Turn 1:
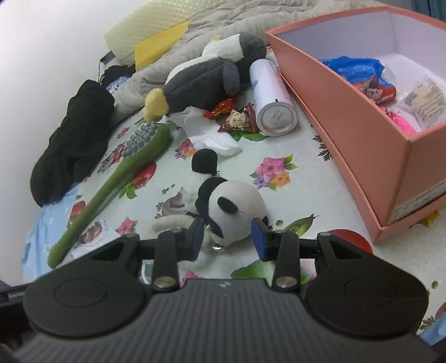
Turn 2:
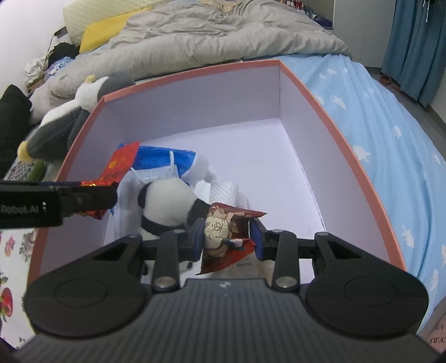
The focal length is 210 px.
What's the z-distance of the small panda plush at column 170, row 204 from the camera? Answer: 7.7 inches
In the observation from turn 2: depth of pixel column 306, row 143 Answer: 10.0 inches
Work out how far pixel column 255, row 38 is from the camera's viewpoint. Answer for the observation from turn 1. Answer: 15.0 inches
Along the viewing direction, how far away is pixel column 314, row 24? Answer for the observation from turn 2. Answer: 26.2 inches
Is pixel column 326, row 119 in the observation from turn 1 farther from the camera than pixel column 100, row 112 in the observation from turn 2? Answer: No
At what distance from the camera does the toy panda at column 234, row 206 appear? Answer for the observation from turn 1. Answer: 6.8 inches
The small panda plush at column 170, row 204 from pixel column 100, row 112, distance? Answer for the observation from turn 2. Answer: 8.5 inches
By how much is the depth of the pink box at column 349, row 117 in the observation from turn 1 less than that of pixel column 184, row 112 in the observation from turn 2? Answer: 8.4 inches
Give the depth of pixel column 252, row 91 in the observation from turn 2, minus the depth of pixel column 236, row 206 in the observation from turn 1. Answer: 5.8 inches
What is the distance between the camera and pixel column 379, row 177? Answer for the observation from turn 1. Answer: 4.2 inches
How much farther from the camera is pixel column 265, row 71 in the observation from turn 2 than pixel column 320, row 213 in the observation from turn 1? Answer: 4.2 inches
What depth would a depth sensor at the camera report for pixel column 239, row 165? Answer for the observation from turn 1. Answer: 11.3 inches
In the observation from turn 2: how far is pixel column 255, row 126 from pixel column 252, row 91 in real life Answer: 2.5 inches
